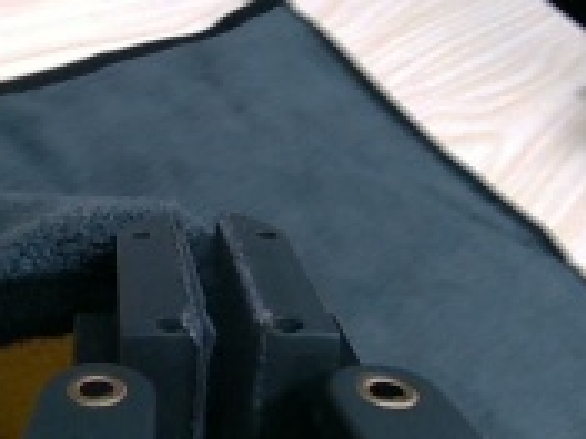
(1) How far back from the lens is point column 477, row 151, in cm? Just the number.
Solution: 39.6
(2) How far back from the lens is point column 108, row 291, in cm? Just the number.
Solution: 11.8
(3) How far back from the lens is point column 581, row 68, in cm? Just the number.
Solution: 53.6
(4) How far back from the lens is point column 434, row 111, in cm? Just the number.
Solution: 40.3
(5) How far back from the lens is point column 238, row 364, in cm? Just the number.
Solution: 8.6
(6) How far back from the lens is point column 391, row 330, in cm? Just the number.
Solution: 26.9
